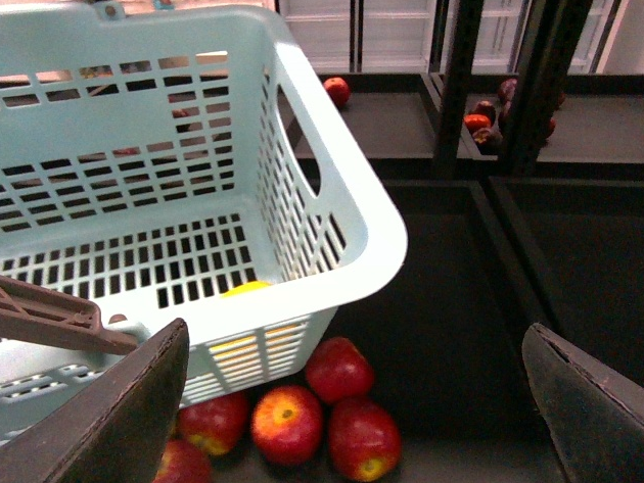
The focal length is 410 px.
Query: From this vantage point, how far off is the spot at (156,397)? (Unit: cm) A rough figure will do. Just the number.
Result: 8
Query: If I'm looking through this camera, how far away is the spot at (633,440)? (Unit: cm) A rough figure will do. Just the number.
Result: 7
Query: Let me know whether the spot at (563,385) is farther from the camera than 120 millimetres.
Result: no
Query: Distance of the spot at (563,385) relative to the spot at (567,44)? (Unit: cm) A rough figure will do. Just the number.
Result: 79
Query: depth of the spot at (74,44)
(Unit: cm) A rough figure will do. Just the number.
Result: 31
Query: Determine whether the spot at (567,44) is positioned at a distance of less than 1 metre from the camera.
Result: yes
